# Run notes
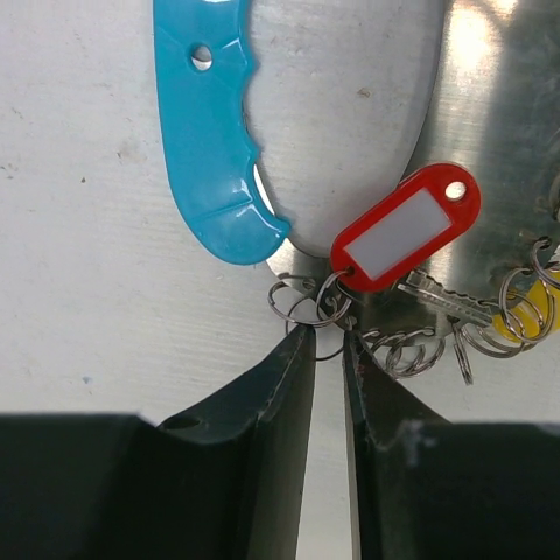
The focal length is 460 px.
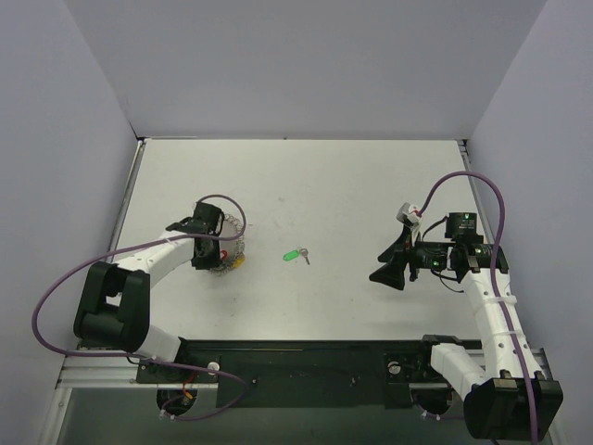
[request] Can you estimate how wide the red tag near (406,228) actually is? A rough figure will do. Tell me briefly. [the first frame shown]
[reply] Approximately 21 millimeters.
